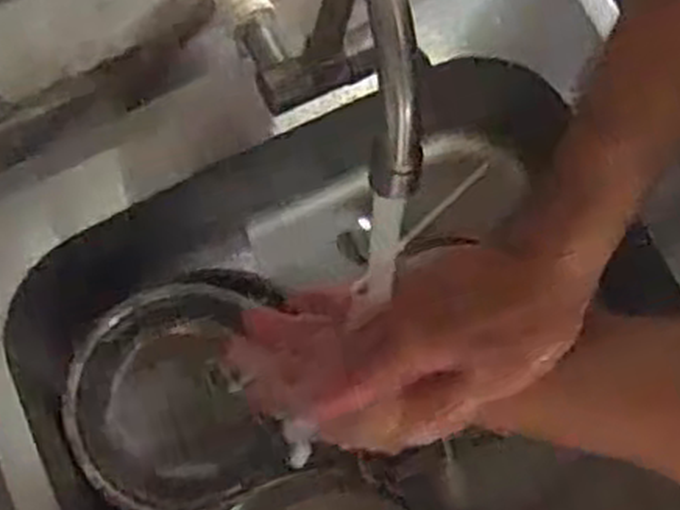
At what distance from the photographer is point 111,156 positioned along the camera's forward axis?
646 mm

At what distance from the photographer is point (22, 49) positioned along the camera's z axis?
573 millimetres

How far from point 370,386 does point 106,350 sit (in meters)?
0.297

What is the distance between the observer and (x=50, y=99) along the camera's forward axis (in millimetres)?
650

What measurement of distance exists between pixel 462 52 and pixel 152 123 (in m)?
0.222

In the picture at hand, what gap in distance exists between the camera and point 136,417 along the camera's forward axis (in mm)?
727

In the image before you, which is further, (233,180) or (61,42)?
(233,180)

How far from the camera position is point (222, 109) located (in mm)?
650

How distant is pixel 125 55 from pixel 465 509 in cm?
43.5

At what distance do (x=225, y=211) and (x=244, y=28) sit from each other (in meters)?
0.230

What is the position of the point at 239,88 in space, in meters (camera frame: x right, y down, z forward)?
(-0.068, -0.113, 0.645)

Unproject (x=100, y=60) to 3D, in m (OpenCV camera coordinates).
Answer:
(-0.157, -0.128, 0.628)

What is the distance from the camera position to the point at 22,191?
633 millimetres

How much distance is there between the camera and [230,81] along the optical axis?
644mm

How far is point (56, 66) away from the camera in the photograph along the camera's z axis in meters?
0.611

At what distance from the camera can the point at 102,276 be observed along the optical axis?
2.468ft

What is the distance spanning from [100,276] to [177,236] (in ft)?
0.218

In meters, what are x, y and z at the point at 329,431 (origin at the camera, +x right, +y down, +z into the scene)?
(-0.005, 0.095, 0.520)

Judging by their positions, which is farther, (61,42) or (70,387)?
(70,387)

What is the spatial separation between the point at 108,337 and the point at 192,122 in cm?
16.9
